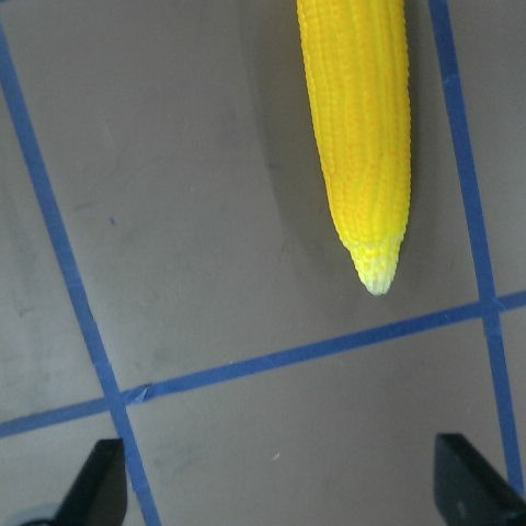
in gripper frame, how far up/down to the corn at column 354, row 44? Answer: up: 15.2 centimetres
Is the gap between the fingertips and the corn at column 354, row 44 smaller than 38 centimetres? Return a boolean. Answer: true
